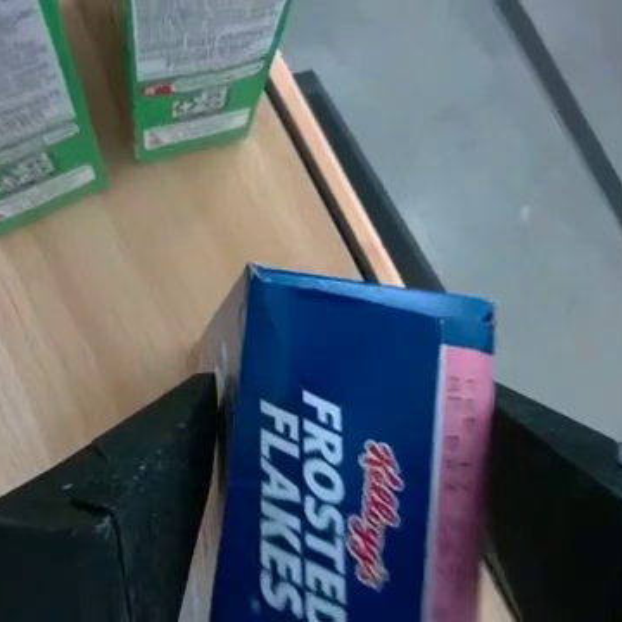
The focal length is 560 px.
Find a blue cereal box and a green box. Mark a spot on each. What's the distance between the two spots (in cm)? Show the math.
Blue cereal box: at (351, 361), depth ~ 8.4 cm
Green box: at (204, 42), depth ~ 13.8 cm
Offset in the image plane ~ 8.0 cm
Depth offset = 13.8 - 8.4 = 5.4 cm
Distance = sqrt(offset in the image plane**2 + depth offset**2) = sqrt(8.0**2 + 5.4**2) = 9.7 cm
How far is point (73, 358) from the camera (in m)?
0.19
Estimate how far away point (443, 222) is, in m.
1.35
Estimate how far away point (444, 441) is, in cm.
8.2
